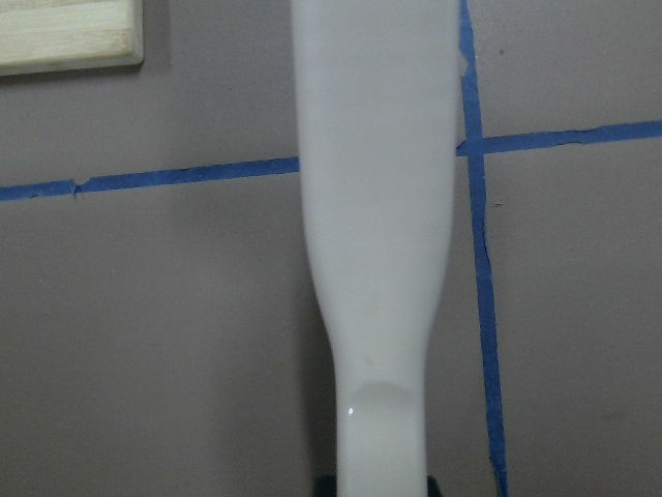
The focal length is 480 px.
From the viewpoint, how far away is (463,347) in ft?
0.988

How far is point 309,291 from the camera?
1.024 feet

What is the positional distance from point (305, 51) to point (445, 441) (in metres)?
0.263

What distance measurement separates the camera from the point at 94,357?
0.328 metres

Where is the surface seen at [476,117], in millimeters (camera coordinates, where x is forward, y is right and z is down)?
(300, 90, -81)

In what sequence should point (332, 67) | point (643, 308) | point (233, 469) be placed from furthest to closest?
1. point (233, 469)
2. point (643, 308)
3. point (332, 67)

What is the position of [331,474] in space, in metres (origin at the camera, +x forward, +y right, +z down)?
(0.310, -0.001, 0.148)

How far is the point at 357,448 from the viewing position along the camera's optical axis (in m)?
0.123

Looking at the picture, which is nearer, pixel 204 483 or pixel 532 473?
pixel 532 473

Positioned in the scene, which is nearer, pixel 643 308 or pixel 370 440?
pixel 370 440

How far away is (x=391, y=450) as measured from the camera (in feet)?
0.400

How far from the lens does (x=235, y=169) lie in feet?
1.037

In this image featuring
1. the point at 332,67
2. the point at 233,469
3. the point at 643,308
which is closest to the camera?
the point at 332,67

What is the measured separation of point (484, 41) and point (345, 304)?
24.6cm

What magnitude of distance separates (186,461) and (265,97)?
0.248 meters

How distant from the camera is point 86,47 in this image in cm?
31.2

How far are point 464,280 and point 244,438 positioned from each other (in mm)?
177

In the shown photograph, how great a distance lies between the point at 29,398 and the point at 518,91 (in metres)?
0.387

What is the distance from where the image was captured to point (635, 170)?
0.953 feet

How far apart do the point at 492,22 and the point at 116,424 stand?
362mm

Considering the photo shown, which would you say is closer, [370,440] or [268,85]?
[370,440]

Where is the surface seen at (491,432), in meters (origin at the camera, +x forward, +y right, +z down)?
(0.299, 0.100, 0.116)

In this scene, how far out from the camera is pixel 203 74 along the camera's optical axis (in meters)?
0.319
